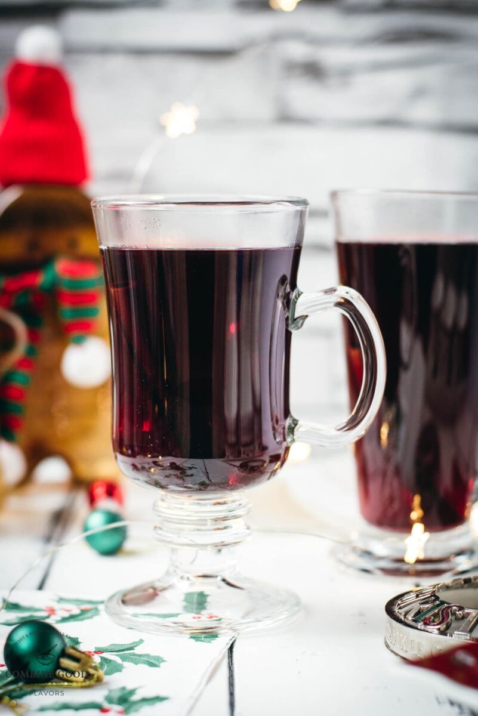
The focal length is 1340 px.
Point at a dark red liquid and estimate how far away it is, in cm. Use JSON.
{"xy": [200, 364], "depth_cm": 46.3}
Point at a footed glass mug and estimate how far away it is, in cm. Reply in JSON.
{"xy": [210, 386], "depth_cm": 46.4}
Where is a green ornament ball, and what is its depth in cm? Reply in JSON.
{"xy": [107, 536], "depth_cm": 53.5}
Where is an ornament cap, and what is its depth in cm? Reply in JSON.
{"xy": [78, 667], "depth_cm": 41.5}
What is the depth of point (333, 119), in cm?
77.3
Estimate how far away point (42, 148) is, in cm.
65.3
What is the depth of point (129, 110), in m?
0.762
